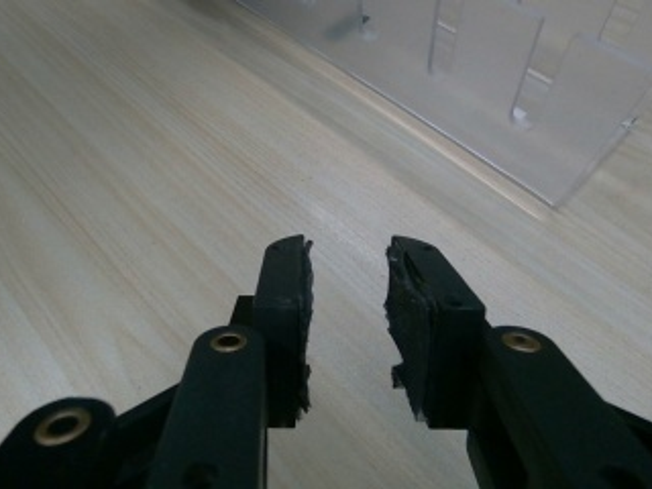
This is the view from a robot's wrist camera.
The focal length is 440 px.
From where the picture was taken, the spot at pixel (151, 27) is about 10 inches away.
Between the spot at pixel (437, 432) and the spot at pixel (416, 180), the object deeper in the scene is the spot at pixel (416, 180).
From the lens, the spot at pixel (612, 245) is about 7 inches away.
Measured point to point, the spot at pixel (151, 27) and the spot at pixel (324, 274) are 7 inches apart.
